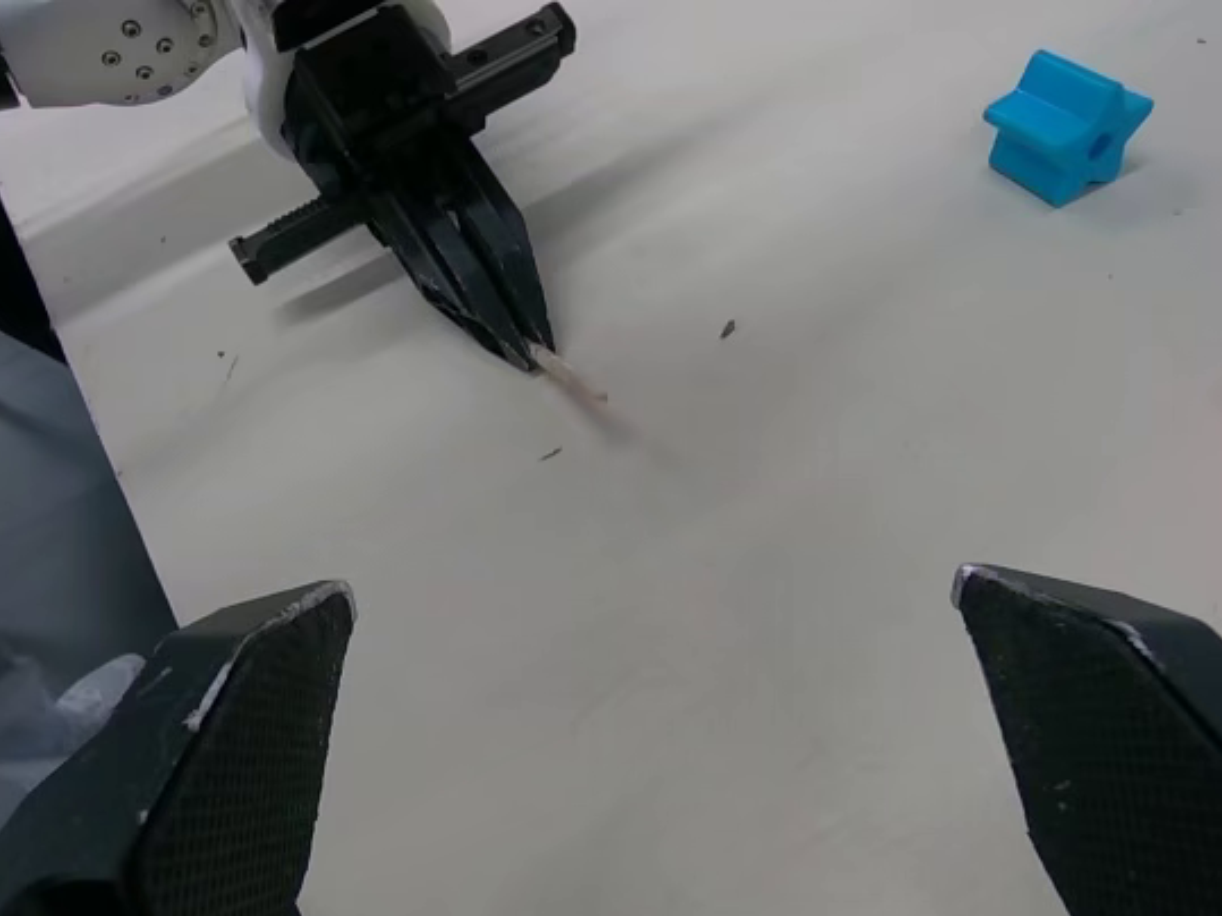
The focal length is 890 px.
1. Find the true width of the blue block. (Unit: millimeters)
40
